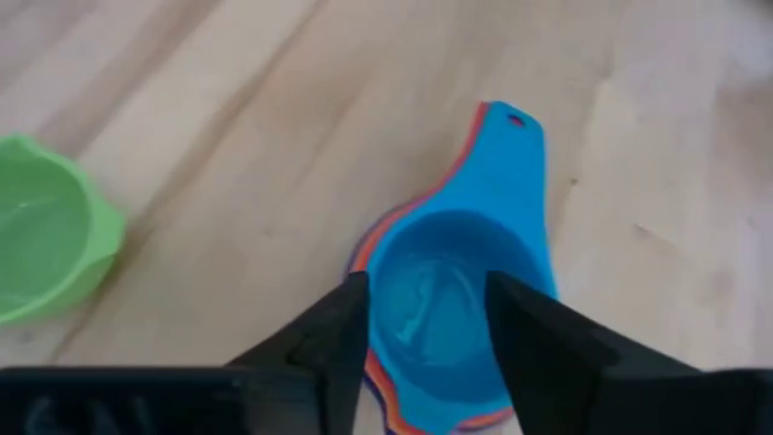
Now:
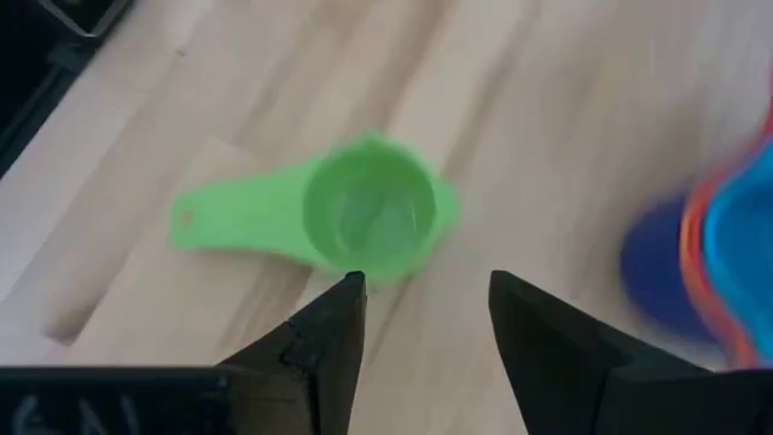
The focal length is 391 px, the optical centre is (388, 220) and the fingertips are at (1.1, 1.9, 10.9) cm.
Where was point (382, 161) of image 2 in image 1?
[35, 168]
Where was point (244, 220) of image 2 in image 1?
out of view
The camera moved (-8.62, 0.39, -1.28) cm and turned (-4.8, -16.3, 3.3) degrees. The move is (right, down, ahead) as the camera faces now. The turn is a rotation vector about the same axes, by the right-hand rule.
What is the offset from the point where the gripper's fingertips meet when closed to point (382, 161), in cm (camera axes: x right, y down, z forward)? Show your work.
Match in image 1: (35, 168)
Lens distortion: small
Without the rotation = (35, 168) rotated by (4.8, 16.3, -3.3) degrees = (194, 161)
Shift in x = 194 - 382 = -188 px
Pixels from centre = 194 - 388 = -194 px
Depth = (focal length * move right - pixels from centre * move ahead) / shift = (391 * (-8.62) - (-194) * (-1.28)) / (-188) = (-3370.42 - 248.32) / (-188) = -3618.74 / (-188) = 19.2 cm
Right of the camera = (x - centre x) * depth / focal length = (382 - 388) * 19.2 / 391 = -0.3 cm
Down from the camera = (y - centre y) * depth / focal length = (161 - 220) * 19.2 / 391 = -2.9 cm
Offset = (right, down, depth) - fingertips = (-0.3, -2.9, 19.2) - (1.1, 1.9, 10.9) = (-1.4, -4.8, 8.3) cm
Would the fingertips close on that exact spot? no
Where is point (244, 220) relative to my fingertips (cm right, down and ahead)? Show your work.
Match in image 1: out of view, so can't triangulate
Estimated depth: about 18.1 cm
Right of the camera = (x - centre x) * depth / focal length = (244 - 388) * 18.1 / 391 = -6.7 cm
Down from the camera = (y - centre y) * depth / focal length = (220 - 220) * 18.1 / 391 = 0.0 cm
Offset = (right, down, depth) - fingertips = (-6.7, 0.0, 18.1) - (1.1, 1.9, 10.9) = (-7.8, -1.9, 7.2) cm
Would the fingertips close on that exact spot? no
